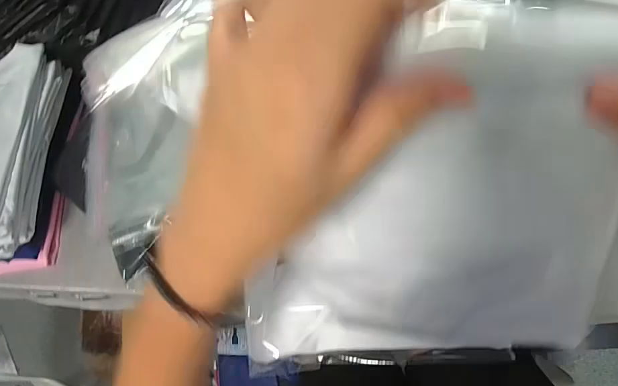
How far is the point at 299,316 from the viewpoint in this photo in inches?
15.63

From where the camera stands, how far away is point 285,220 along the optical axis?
0.501 feet

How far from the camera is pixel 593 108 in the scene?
137 mm

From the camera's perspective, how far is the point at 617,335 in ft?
2.410

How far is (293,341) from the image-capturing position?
1.295ft

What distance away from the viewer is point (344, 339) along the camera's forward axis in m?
0.385

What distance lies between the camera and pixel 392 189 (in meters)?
0.200

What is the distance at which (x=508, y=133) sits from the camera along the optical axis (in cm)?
15.7

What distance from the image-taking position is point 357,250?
24.0 centimetres
